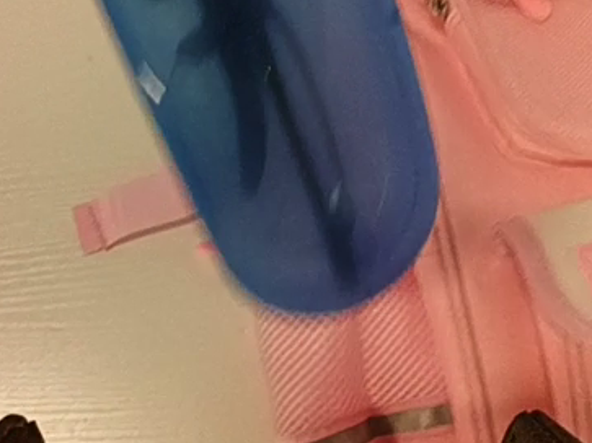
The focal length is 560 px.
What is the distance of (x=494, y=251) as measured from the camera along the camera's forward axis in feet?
0.657

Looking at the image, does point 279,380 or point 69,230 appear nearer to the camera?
point 279,380

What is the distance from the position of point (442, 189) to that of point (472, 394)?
0.260 ft

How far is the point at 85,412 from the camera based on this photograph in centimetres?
24.4

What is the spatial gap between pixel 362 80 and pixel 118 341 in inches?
7.71

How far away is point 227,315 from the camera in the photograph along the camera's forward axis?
267 millimetres

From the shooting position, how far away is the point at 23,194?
0.879ft

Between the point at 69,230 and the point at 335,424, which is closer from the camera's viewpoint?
the point at 335,424

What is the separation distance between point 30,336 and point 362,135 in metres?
0.211

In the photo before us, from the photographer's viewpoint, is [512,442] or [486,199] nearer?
[512,442]

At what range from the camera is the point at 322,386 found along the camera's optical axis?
0.211 m

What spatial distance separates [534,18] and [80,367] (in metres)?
0.262

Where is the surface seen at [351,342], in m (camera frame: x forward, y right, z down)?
(0.219, 0.022, 0.048)

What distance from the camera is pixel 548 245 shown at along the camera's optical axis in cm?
18.2

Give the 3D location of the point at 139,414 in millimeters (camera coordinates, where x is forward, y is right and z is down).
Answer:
(248, -73, 92)

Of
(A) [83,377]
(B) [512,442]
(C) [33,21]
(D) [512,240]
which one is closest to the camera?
(B) [512,442]

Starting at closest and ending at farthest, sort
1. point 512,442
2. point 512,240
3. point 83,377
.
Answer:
point 512,442 < point 512,240 < point 83,377

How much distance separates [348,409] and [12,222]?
0.615ft

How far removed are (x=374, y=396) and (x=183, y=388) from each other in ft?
0.298

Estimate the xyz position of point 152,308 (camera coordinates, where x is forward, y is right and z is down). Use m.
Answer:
(0.263, -0.068, 0.043)

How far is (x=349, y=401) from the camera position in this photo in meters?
0.213

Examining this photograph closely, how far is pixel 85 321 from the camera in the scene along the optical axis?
0.841 feet

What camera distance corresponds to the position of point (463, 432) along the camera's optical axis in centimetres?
19.2
